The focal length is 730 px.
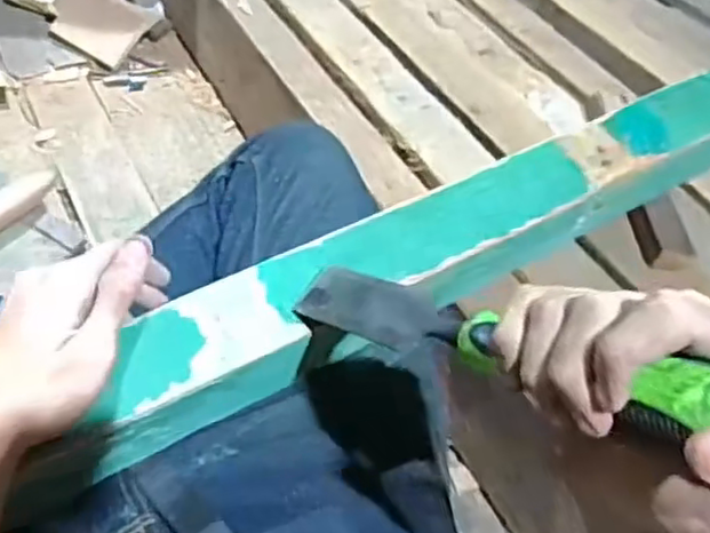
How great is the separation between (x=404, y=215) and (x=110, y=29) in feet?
2.177

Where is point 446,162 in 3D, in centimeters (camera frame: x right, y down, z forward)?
(9.1, -10.8, 75.8)

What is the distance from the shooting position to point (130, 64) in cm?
96.8

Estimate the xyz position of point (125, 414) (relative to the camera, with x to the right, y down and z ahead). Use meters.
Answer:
(-0.124, 0.079, 0.388)

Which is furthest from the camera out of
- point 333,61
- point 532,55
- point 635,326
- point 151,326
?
point 532,55

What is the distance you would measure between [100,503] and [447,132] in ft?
1.693

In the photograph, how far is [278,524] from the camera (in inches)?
18.44

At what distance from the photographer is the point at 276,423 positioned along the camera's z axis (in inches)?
20.10

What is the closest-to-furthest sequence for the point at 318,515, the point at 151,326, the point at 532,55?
the point at 151,326 → the point at 318,515 → the point at 532,55

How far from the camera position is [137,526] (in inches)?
17.57

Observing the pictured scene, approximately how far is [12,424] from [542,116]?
709mm

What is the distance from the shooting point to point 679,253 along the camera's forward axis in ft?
2.372

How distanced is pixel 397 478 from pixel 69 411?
9.52 inches

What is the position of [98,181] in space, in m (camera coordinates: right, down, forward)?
(-0.307, -0.102, 0.830)

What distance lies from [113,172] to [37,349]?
54.5 cm

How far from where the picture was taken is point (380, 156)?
2.494 feet

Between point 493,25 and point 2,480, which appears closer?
point 2,480

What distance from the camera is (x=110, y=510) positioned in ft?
1.498

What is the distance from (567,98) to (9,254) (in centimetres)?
64.6

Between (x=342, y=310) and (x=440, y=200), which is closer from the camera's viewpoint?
(x=342, y=310)

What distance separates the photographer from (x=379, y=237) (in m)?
0.491

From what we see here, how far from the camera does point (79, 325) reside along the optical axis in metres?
0.346

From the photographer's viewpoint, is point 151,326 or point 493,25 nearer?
point 151,326
